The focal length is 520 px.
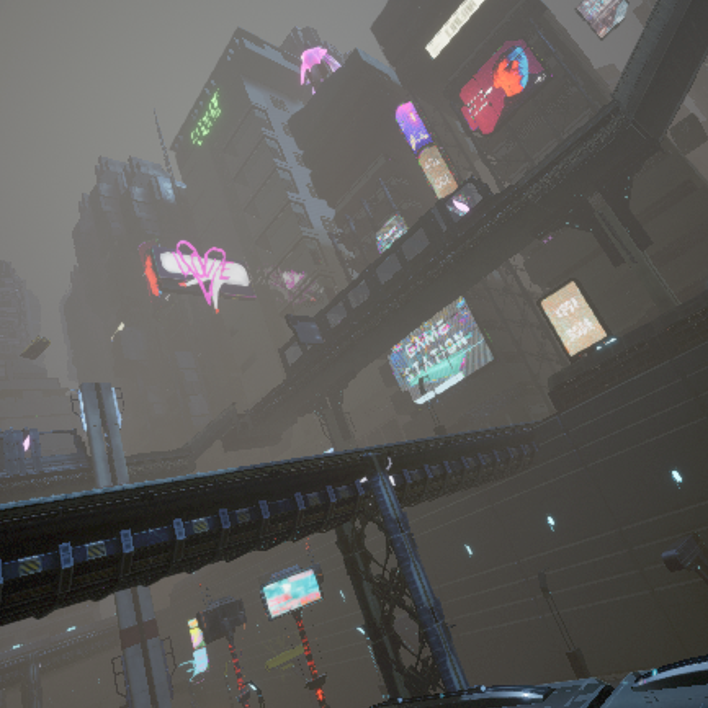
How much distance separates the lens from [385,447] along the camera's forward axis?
19.7 m

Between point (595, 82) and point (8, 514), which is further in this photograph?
point (595, 82)

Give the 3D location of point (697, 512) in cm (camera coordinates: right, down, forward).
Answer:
(1500, 691, 2320)

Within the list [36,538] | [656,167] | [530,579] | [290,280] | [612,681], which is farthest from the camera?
[290,280]

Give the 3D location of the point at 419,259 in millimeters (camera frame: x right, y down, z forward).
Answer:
(4343, -6354, 34883)

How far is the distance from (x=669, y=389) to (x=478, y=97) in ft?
93.7

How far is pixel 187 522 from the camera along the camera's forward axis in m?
13.8

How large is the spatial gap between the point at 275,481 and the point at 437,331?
3180 centimetres

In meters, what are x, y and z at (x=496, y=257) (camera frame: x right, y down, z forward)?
(9.37, -6.39, 34.58)

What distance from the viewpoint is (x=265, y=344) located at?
234ft

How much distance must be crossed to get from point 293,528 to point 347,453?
10.7 feet

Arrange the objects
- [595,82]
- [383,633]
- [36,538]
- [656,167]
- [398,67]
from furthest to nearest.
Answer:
[398,67] > [595,82] > [656,167] > [383,633] > [36,538]

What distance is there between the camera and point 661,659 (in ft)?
79.8

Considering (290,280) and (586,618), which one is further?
(290,280)

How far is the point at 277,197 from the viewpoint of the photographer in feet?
233

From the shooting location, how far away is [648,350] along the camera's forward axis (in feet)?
82.9

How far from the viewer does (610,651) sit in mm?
25824

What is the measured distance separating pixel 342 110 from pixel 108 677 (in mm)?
76345

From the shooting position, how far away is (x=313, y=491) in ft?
57.4

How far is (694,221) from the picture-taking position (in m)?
32.9

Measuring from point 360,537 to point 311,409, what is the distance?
27061mm

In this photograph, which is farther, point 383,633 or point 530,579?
point 530,579

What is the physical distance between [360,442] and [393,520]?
40370 millimetres
